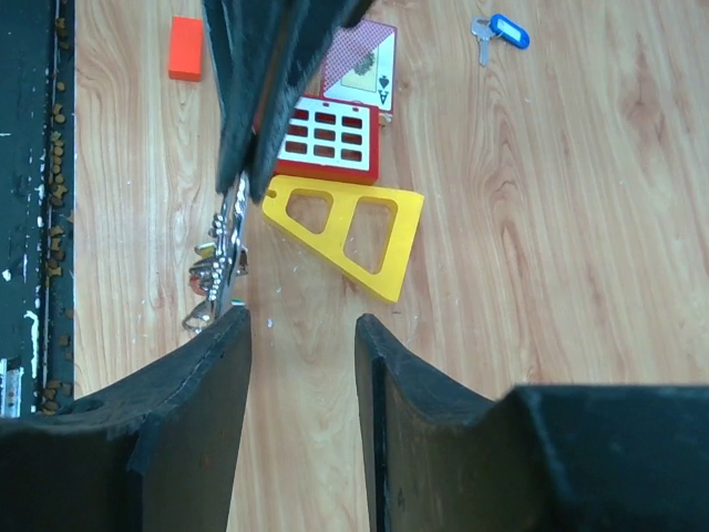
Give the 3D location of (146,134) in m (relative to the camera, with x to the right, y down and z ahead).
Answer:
(-0.162, -0.102, 0.358)

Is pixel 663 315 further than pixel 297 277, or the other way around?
pixel 663 315

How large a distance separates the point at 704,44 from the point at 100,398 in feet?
2.382

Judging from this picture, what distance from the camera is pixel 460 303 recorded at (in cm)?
41.0

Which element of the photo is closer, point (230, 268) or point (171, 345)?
point (230, 268)

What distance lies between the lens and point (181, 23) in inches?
14.71

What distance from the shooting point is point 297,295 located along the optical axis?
0.369m

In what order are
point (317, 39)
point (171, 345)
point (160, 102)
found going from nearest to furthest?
1. point (317, 39)
2. point (171, 345)
3. point (160, 102)

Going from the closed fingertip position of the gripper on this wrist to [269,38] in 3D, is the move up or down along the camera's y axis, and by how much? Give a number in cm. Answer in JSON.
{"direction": "up", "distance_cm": 8.1}

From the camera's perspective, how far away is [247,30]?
130mm

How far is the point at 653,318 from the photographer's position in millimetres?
470

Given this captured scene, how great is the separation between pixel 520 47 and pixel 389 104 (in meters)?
0.182

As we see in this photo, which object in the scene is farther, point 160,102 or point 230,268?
point 160,102

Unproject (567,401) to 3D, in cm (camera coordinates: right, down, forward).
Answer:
(1.5, 1.0, 3.5)

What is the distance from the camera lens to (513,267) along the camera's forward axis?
434 mm

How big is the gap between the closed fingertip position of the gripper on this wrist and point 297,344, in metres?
0.218

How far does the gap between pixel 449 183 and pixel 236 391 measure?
345 mm

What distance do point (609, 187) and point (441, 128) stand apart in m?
0.186

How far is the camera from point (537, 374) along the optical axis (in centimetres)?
41.9

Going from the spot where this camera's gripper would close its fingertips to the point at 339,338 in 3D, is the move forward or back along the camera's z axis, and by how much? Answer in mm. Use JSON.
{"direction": "forward", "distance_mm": 223}

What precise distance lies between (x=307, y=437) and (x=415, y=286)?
148 mm

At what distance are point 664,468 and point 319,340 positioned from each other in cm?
34.1

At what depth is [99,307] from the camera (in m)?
0.323

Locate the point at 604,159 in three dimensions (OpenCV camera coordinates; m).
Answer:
(0.251, -0.108, 0.494)

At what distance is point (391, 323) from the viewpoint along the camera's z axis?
38.8 centimetres

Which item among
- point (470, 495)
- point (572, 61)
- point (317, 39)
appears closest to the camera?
point (470, 495)

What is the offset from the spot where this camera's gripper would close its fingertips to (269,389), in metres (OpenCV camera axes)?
(-0.046, 0.074, 0.199)
